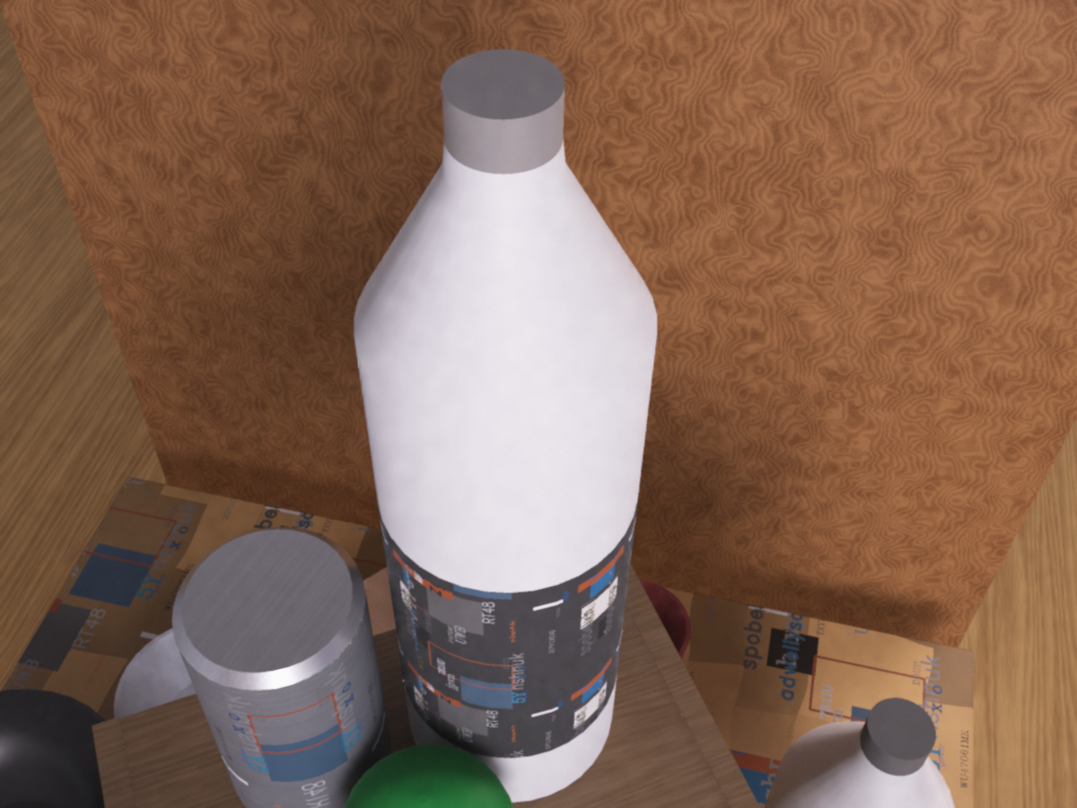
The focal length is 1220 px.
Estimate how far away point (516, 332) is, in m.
0.315
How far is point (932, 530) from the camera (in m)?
0.919
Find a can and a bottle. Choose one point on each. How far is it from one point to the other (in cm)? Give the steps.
Can: at (284, 666), depth ≈ 40.1 cm
Bottle: at (507, 434), depth ≈ 32.5 cm
Offset across the image ≈ 10.9 cm
Depth offset = 40.1 - 32.5 = 7.6 cm
Straight-line distance = √(offset across the image² + depth offset²) = √(10.9² + 7.6²) = 13.3 cm
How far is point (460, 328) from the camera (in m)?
0.316
